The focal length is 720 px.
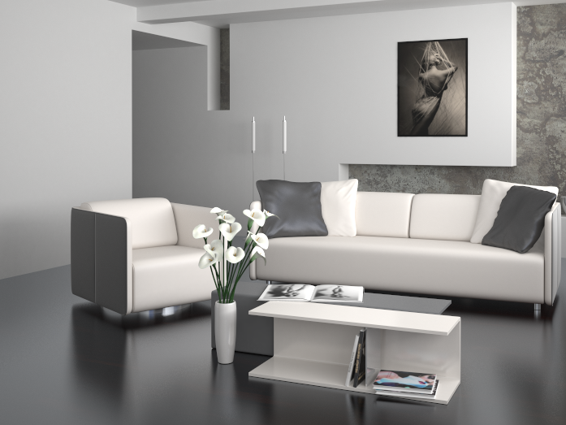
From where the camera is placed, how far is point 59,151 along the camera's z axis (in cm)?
648

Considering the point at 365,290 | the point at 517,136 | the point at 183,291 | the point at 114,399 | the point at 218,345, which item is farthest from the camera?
the point at 517,136

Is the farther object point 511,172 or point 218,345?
point 511,172

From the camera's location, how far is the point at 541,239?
510 centimetres

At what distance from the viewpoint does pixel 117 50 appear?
7.07 metres

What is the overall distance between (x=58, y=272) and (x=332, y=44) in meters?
3.71

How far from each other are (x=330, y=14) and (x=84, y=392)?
17.5ft

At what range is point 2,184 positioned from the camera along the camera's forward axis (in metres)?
5.95

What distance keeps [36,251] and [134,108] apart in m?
3.19

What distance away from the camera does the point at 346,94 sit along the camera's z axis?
773cm

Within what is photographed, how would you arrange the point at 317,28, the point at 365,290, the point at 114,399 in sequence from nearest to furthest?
the point at 114,399, the point at 365,290, the point at 317,28

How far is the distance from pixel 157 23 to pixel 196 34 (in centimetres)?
74

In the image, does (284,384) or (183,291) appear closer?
(284,384)

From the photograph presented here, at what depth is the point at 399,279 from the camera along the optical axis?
5100 millimetres

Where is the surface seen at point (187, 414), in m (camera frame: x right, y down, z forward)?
(-0.40, 0.84, 3.09)

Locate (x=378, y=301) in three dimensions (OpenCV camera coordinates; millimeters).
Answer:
(495, 452, 3723)

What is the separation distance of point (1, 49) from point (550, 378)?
15.7ft

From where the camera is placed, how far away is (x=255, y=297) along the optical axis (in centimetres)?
388

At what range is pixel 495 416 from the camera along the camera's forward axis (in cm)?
303

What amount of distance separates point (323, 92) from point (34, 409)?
5.36 m

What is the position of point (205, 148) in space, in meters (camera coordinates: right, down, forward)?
(-0.94, -0.78, 8.63)

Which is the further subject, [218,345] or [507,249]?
[507,249]

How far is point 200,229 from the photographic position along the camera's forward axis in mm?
3560
